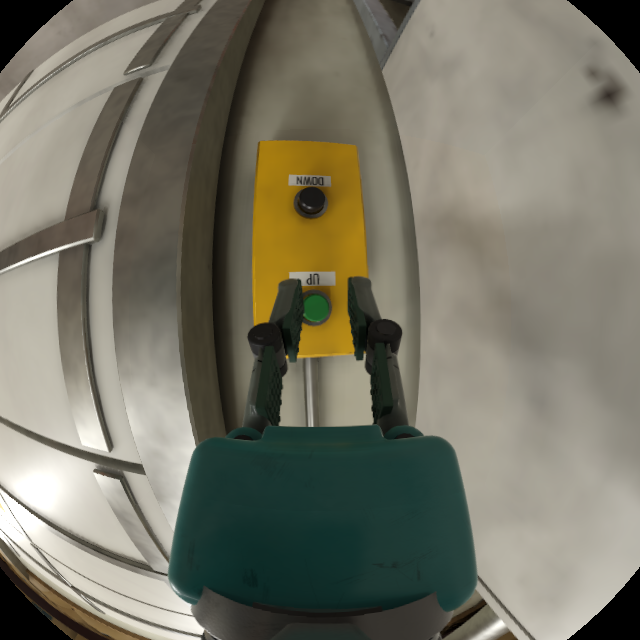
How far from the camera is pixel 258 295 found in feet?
0.761

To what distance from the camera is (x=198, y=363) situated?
0.223 m

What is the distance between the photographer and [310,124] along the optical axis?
29.7 cm

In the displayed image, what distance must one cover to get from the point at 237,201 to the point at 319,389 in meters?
0.277

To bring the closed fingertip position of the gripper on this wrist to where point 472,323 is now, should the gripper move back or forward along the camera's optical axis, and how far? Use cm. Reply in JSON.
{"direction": "forward", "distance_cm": 3.8}

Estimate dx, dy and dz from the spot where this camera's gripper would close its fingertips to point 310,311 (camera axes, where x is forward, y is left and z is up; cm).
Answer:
(8.7, 1.2, 0.2)

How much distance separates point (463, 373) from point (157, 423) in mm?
286

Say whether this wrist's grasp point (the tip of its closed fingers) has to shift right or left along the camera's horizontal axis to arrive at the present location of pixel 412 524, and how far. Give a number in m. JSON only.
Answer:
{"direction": "right", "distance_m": 0.016}

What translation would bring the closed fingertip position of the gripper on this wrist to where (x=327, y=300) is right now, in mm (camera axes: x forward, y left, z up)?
(103, -4, 13)

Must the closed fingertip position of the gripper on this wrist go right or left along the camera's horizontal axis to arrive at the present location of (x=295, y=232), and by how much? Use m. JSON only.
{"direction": "left", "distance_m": 0.028}

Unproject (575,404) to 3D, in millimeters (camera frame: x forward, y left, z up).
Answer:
(76, -143, -47)

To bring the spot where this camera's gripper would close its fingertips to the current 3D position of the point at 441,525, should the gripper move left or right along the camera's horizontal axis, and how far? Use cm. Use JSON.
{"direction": "right", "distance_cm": 2.2}

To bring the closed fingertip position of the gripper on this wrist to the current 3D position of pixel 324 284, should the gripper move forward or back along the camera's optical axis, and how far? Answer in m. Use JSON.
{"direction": "forward", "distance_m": 0.105}

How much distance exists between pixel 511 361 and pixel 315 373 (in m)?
0.212

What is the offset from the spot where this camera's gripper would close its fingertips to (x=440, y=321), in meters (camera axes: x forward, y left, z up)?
(0.084, -0.116, -0.008)

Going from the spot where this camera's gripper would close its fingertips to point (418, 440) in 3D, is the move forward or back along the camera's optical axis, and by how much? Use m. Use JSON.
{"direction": "back", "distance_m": 0.084}

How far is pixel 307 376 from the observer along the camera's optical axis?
0.286 metres

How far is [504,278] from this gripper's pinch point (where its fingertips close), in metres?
0.130

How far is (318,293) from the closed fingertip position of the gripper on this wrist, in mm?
103

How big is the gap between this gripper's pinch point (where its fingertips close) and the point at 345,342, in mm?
118
